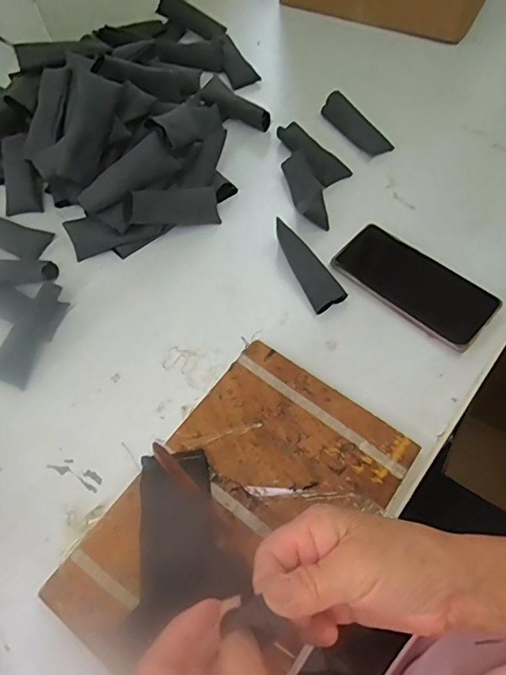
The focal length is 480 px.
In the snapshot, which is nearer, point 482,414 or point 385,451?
point 385,451

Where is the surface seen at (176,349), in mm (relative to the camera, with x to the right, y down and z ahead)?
(-75, 12, 469)

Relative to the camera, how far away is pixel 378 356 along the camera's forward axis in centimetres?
45.5

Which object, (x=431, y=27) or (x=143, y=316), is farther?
(x=431, y=27)

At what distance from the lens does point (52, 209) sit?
57.4cm

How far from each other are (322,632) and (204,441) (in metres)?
0.186

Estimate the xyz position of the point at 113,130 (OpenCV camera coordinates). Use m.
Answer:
(-0.145, -0.215, 0.497)

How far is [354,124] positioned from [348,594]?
21.86 inches

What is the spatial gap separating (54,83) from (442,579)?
1.919ft

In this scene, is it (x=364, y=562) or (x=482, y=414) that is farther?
(x=482, y=414)

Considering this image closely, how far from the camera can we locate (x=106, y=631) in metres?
0.341

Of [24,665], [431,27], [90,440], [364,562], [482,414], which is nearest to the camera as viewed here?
[364,562]

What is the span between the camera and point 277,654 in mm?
330

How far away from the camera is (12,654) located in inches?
13.83

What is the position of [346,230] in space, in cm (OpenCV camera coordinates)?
(10.4, -11.9, 53.3)

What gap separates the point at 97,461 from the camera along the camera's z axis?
419mm

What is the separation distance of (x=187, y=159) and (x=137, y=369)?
0.244 m

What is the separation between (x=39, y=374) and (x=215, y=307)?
18.4 cm

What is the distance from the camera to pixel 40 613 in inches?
14.33

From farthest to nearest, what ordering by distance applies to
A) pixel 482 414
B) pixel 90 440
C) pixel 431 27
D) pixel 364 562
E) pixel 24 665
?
1. pixel 482 414
2. pixel 431 27
3. pixel 90 440
4. pixel 24 665
5. pixel 364 562

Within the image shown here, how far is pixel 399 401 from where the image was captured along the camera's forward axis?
43.6cm

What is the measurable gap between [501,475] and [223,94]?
1.034 metres

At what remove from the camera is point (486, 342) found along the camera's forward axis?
0.461m
